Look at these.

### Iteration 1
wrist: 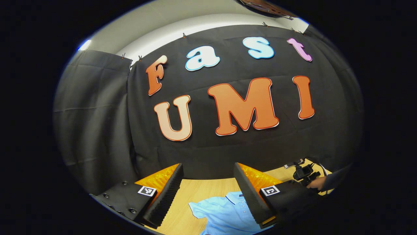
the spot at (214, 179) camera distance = 62.4 cm.
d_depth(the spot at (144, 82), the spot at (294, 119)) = 23.7 cm.
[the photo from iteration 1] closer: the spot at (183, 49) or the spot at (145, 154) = The spot at (183, 49).

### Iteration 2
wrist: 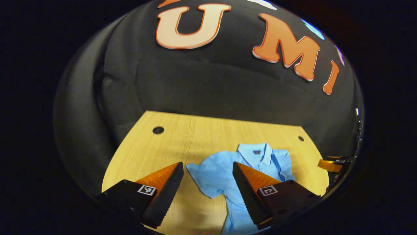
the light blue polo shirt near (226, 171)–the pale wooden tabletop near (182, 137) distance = 22.2 cm.

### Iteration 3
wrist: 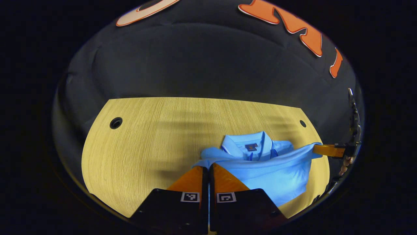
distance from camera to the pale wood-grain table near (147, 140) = 24.9 cm.
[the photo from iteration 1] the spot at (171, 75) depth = 57.5 cm.
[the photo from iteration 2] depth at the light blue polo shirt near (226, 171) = 28.8 cm.
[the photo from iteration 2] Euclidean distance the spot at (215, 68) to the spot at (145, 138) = 41.8 cm.
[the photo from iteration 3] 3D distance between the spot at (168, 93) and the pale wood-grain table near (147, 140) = 21.7 cm.
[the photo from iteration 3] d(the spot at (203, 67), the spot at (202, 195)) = 32.3 cm.
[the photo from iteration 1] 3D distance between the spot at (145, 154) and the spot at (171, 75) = 70.7 cm.
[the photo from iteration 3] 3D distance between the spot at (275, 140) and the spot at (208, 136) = 23.9 cm.
